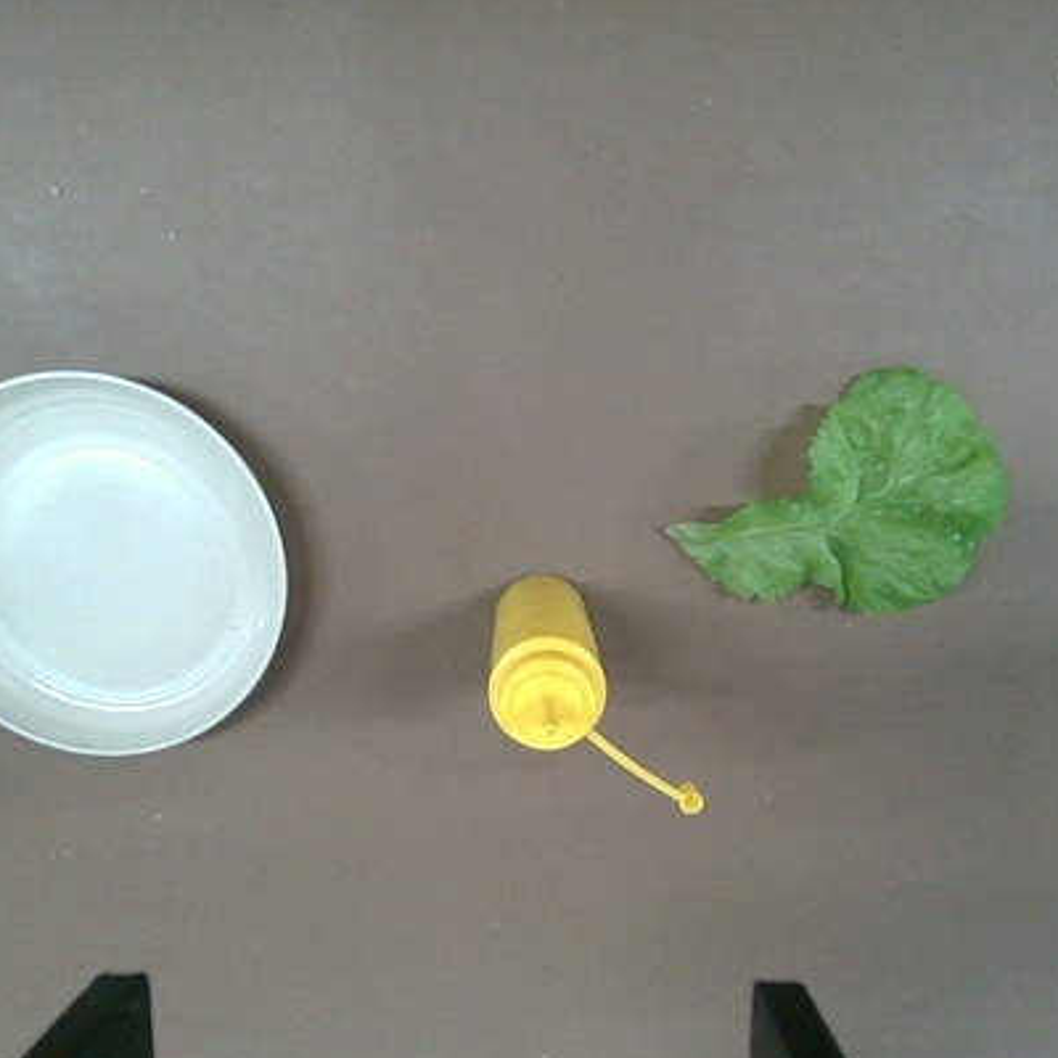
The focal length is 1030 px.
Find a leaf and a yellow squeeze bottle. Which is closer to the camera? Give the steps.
Leaf: pixel (895, 514), depth ≈ 52.1 cm
Yellow squeeze bottle: pixel (548, 691), depth ≈ 39.9 cm
Comparison: 39.9 < 52.1
Closer: yellow squeeze bottle
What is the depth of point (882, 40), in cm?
47.4
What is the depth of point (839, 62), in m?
0.476
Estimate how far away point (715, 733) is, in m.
0.565
